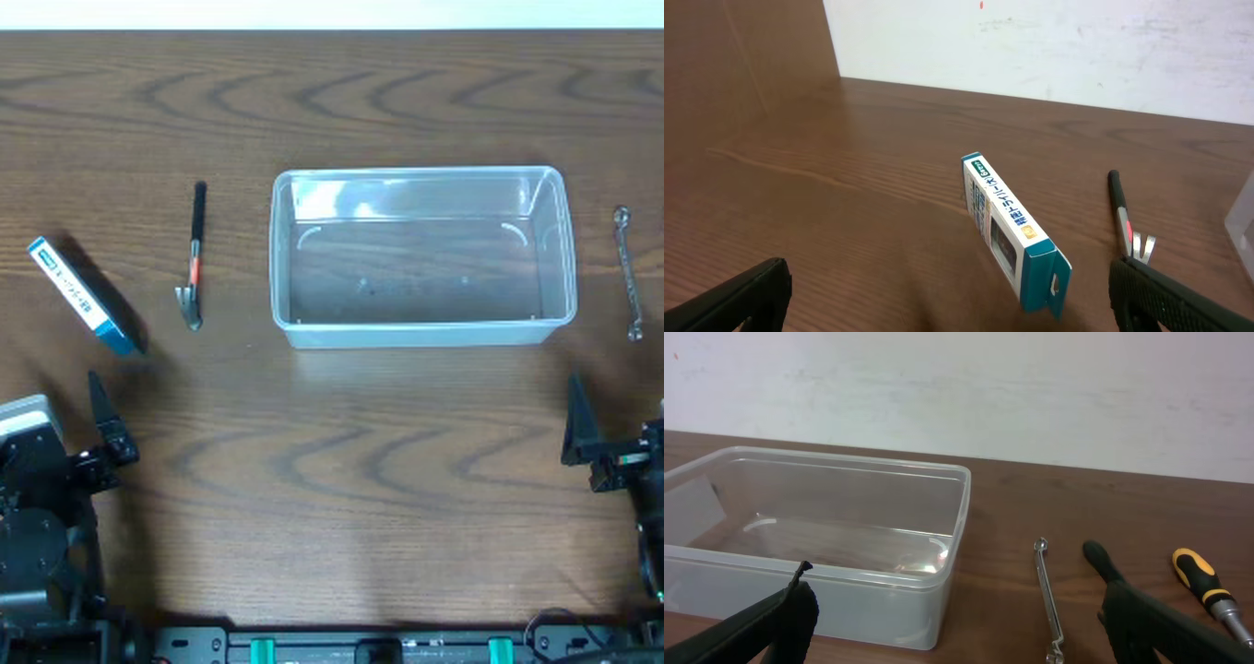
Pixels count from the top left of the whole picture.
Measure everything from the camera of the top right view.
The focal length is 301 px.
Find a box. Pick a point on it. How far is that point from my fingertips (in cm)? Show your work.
Where the fingertips would meet: pixel (957, 272), depth ≈ 9.5 cm
Box: pixel (1013, 227), depth ≈ 22.6 cm
Ahead = object depth − fingertip depth = 22.6 − 9.5 = 13.1 cm
Right of the fingertips ≈ 4.1 cm
Down from the fingertips ≈ 1.2 cm
Distance = √(ahead² + right² + down²) = √(13.1² + 4.1² + 1.2²) = 13.8 cm
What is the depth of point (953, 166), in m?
0.42
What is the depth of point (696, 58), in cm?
43.8
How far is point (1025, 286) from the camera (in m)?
0.23
